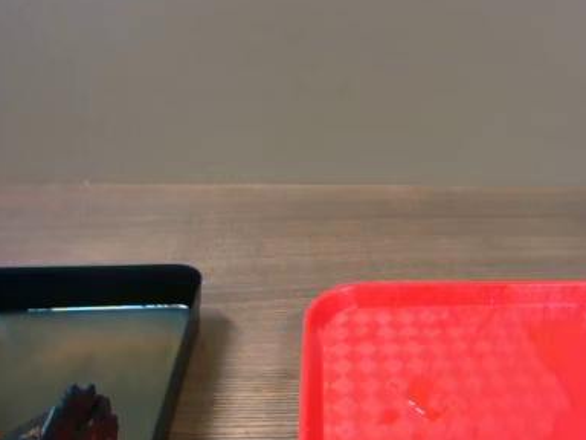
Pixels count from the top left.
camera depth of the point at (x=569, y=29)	521 mm
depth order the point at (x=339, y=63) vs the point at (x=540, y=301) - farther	The point at (x=339, y=63)
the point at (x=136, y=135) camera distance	608 mm
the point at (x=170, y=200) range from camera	587 mm
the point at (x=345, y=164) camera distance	612 mm
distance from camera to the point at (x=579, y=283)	386 mm
